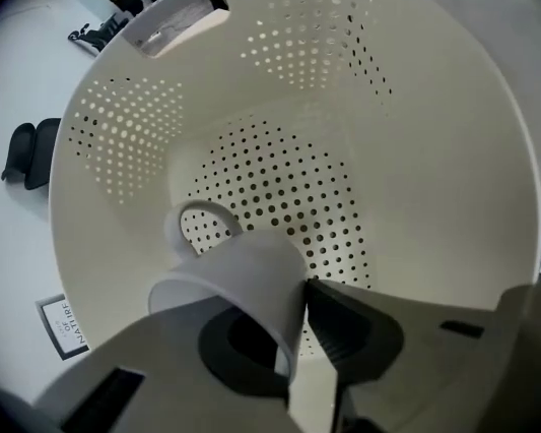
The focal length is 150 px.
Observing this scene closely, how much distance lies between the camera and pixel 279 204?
0.594 feet

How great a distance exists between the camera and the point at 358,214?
166 mm

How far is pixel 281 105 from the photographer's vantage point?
174 mm

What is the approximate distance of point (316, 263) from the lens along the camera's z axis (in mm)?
177

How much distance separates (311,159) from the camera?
17.2 cm

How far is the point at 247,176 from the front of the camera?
0.611 feet

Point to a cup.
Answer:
(240, 276)

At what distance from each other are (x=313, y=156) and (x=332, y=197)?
2.22 inches

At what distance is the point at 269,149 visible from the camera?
18.0 centimetres

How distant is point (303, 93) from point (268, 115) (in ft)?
0.195

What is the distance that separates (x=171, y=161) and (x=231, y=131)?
0.337 ft

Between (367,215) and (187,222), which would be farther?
(187,222)

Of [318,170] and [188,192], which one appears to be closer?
[318,170]

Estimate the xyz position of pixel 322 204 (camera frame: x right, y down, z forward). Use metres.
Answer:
(0.061, -0.014, 0.173)

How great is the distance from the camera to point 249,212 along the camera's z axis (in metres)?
0.190

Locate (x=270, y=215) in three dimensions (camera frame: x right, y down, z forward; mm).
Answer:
(0, -1, 183)

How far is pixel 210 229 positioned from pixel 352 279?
191 millimetres
